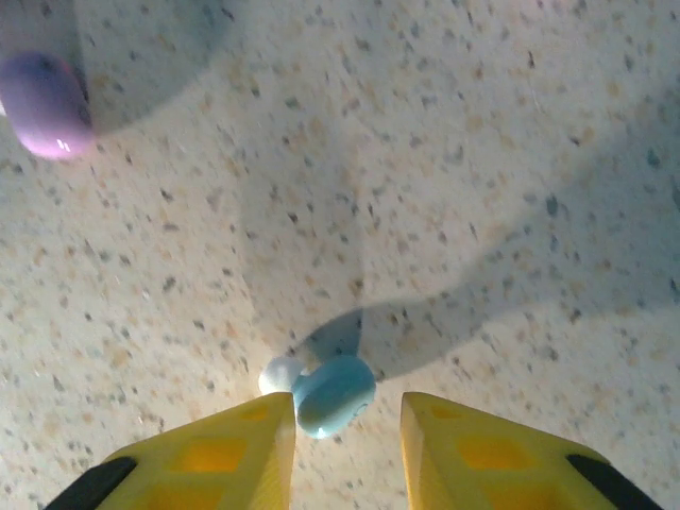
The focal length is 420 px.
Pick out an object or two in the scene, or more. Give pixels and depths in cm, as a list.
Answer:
- pale blue earbud (333, 395): 9.9 cm

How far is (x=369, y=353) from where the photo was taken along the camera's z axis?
108mm

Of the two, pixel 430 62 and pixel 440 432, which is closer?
pixel 440 432

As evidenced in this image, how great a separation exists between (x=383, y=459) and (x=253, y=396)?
0.130 ft

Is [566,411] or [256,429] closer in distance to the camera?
[256,429]

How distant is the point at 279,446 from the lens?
0.247 ft

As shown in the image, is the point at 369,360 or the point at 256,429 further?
the point at 369,360

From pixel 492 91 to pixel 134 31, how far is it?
0.274 feet

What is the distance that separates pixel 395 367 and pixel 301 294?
0.102ft

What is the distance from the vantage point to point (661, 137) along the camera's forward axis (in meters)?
0.10

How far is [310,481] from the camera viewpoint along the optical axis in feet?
0.38

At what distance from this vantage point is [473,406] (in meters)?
0.11

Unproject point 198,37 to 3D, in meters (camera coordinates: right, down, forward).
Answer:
(-0.033, -0.051, 0.094)

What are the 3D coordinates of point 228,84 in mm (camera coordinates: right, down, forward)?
(-26, -41, 96)

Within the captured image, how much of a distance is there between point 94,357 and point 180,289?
0.03m

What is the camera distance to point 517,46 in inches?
3.74

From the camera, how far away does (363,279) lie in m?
0.10

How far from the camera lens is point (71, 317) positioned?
0.347ft
